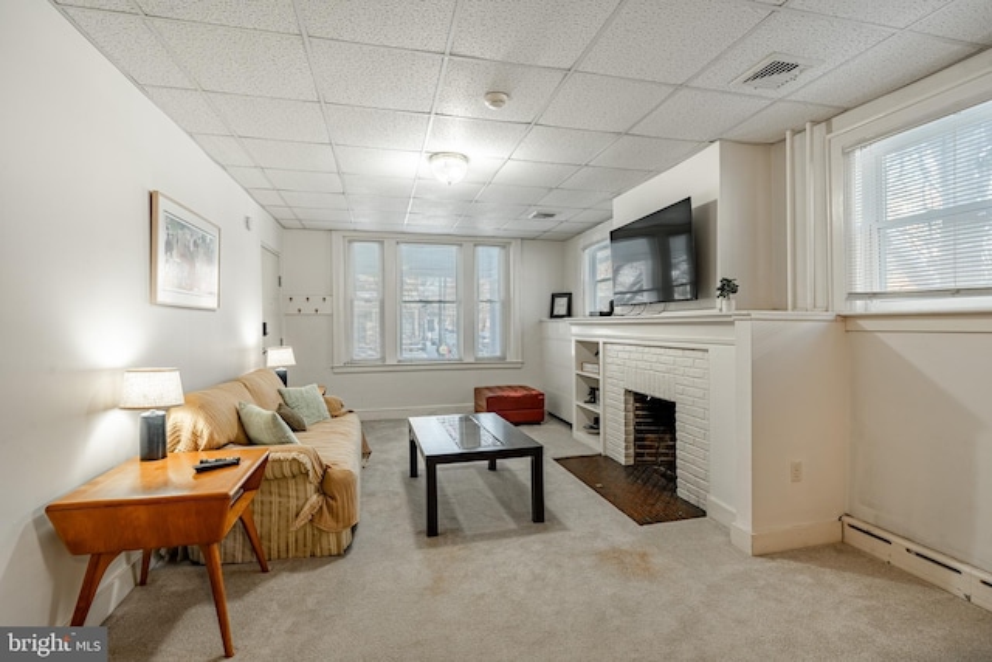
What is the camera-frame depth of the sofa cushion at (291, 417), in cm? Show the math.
Opposite edges: (280, 403), (304, 431)
Actual span parallel to the image plane ≈ 28.8 cm
Apparent span = √((304 − 280)² + (431 − 403)²) = 37 px
Focal length ≈ 470 px
Depth = focal length × actual span / apparent span = 470 × 28.8 / 37 = 365.8 cm
